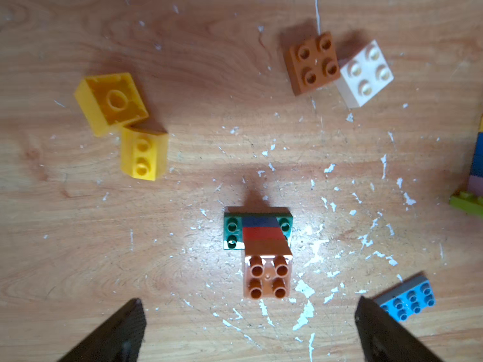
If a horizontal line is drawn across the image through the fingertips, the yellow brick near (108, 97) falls above it.
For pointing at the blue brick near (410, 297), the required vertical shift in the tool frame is down.
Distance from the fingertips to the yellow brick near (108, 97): 15.8 centimeters.
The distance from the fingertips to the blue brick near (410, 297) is 22.5 centimeters.
